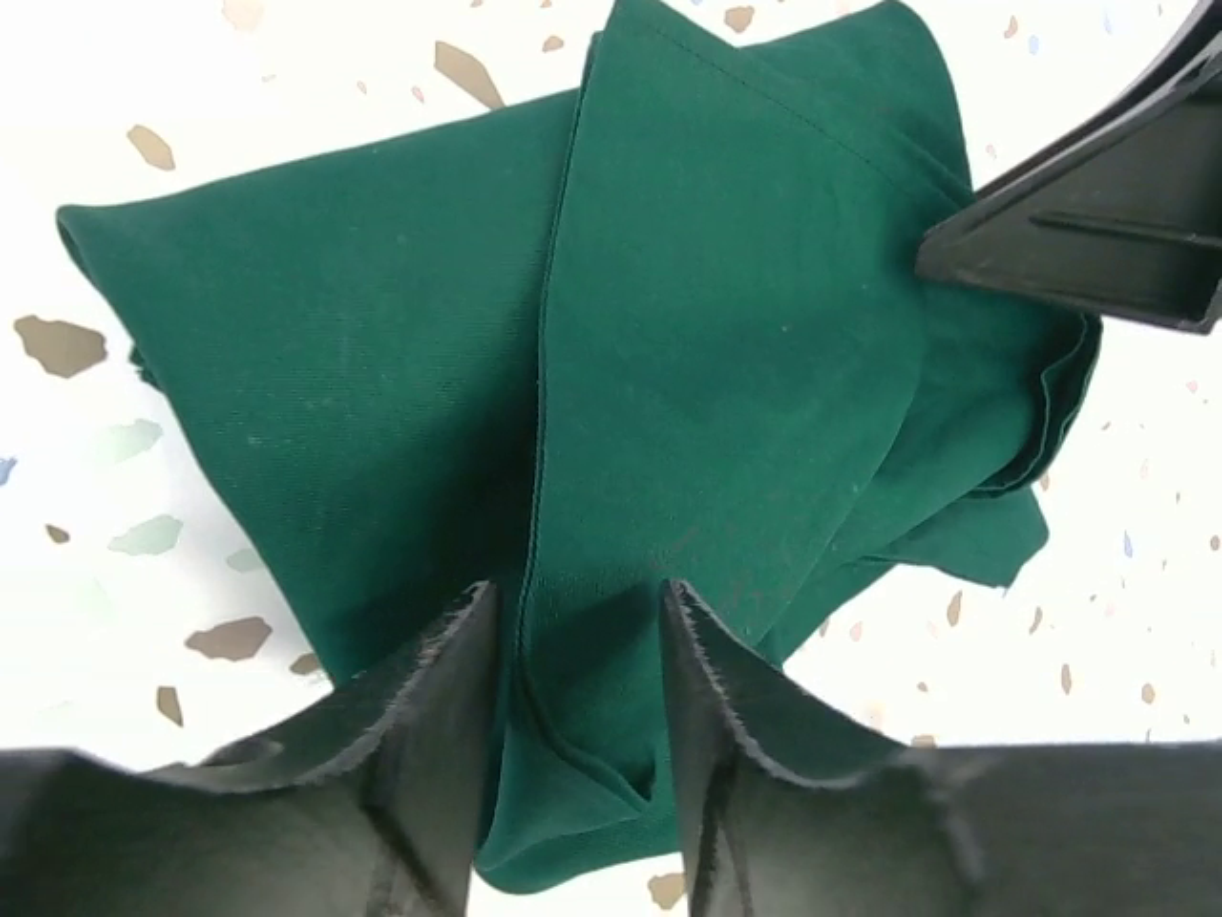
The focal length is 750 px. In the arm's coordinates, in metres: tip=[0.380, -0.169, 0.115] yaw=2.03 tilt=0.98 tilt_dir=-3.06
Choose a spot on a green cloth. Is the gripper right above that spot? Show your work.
Green cloth: pixel (604, 339)
Where the gripper would land: (582, 587)
Offset right in the picture ≈ 0.014 m
Offset up in the picture ≈ 0.055 m
Picture right, in the arm's axes = (cos(yaw), sin(yaw)) = (cos(2.03), sin(2.03)) = (-0.443, 0.896)
Picture up, in the arm's axes = (-sin(yaw), cos(yaw)) = (-0.896, -0.443)
Move = offset right · picture right + offset up · picture up = 0.014 · (-0.443, 0.896) + 0.055 · (-0.896, -0.443) = (-0.055, -0.012) m
Target = tip + move = (0.380, -0.169) + (-0.055, -0.012) = (0.325, -0.181) m
Length of the move = √((-0.055)² + (-0.012)²) = 0.056 m
Lined up (within 0.02 m)? 0.056 ≥ 0.02, so no
